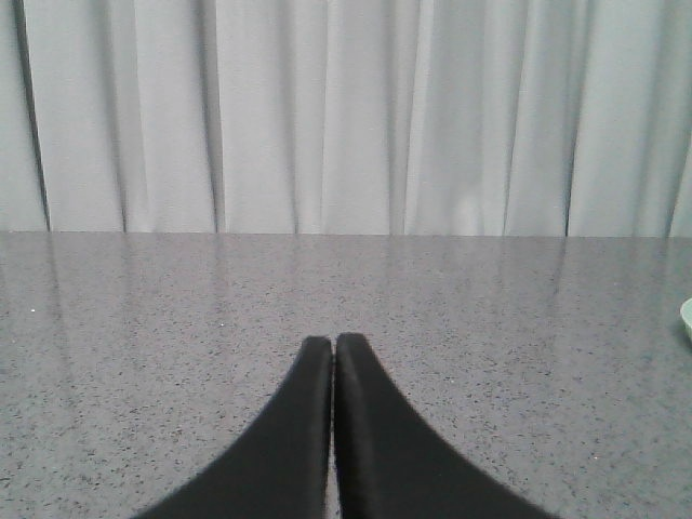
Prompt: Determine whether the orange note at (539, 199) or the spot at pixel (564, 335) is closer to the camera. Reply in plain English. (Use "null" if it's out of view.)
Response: null

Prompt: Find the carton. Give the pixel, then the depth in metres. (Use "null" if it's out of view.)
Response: null

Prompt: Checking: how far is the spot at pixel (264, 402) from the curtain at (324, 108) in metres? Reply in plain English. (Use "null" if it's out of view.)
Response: 0.471 m

